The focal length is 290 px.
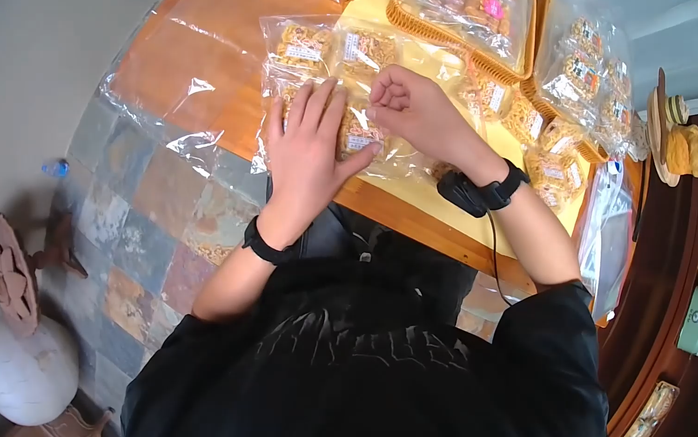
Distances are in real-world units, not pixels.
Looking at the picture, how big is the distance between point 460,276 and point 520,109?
35.8 cm

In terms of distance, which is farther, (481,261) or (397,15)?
(481,261)

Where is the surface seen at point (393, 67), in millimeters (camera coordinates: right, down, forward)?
(47, -164, 279)

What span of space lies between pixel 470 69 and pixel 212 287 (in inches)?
18.78

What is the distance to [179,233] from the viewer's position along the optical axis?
102.4cm

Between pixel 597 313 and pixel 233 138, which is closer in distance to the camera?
pixel 233 138

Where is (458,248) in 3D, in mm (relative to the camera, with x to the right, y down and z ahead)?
(159, 45, 396)

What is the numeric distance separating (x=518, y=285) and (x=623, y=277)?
1.302 feet

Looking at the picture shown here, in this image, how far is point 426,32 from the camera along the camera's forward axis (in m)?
0.343

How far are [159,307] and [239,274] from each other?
3.400 ft

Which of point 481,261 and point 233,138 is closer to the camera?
point 233,138

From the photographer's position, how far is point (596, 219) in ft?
1.428

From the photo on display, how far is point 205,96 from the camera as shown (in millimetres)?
329

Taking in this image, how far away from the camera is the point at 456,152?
258 mm

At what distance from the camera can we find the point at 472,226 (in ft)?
1.306

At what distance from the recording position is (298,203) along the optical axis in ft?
1.022

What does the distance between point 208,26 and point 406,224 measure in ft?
1.388

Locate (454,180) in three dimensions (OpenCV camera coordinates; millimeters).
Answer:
(122, -43, 315)

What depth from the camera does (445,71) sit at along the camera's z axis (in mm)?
365

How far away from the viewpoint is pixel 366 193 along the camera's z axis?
374 millimetres

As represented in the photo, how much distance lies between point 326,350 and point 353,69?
340mm
